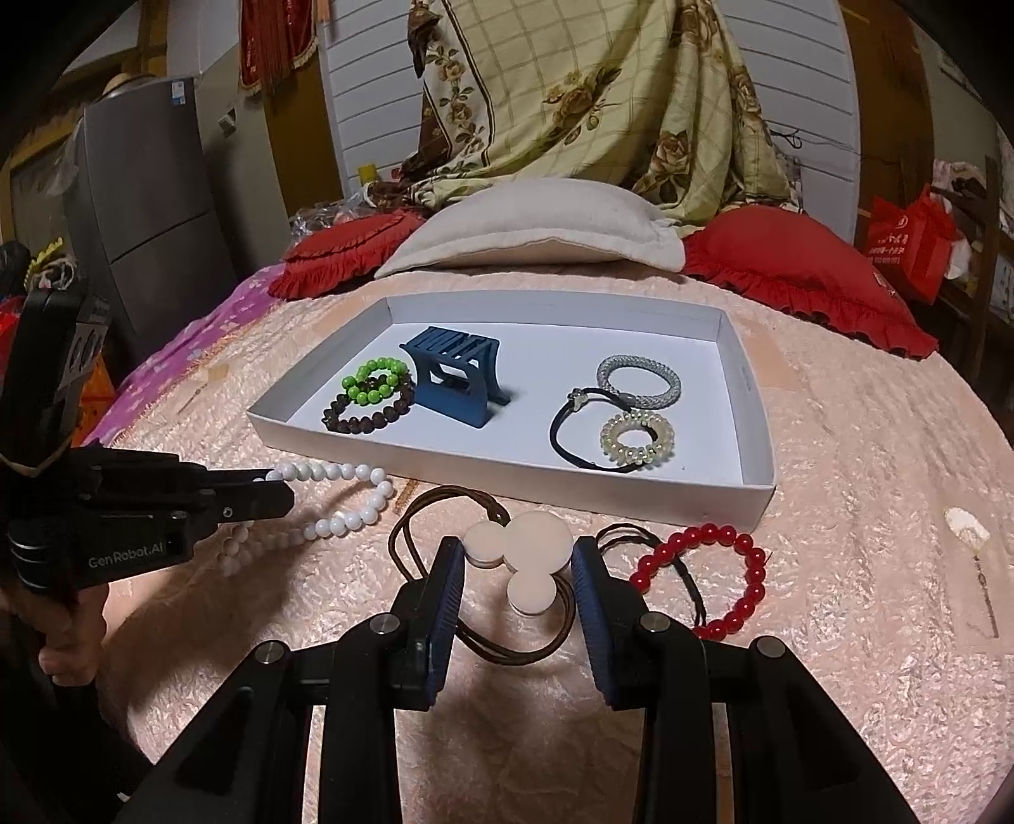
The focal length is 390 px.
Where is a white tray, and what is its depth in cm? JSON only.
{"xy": [554, 338], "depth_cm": 32.2}
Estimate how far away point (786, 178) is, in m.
0.643
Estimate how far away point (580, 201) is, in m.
0.418
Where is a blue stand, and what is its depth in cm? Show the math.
Position in the image: (455, 396)
Edges: (447, 330), (465, 423)
Apparent size = √((465 - 447)² + (423 - 330)²) = 95 px
Actual size ≈ 6.2 cm
Distance from the camera = focal length × actual size / apparent size = 390 × 6.2 / 95 = 25.5 cm
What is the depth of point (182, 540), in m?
0.106
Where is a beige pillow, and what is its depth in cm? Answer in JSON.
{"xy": [533, 221], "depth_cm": 42.9}
